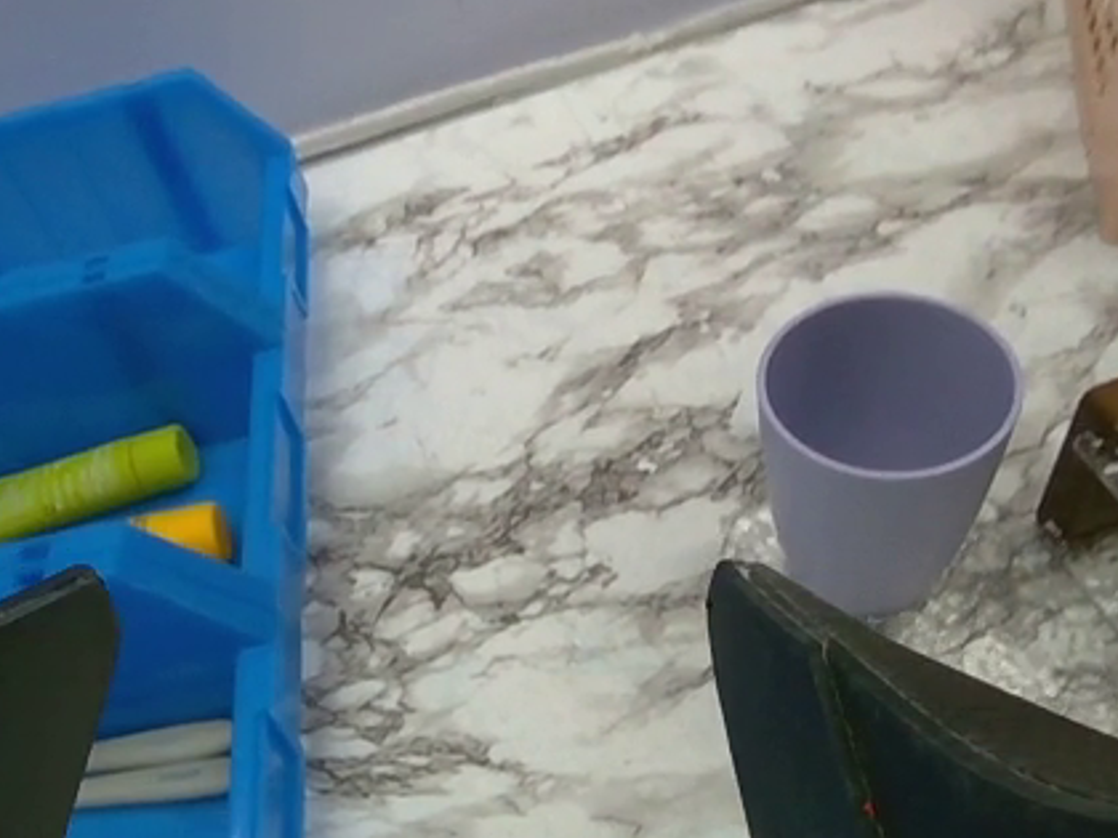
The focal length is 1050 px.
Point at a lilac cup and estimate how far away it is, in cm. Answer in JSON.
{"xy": [890, 395], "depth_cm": 36.7}
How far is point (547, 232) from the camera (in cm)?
56.9
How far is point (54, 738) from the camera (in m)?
0.126
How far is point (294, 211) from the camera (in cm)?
56.1
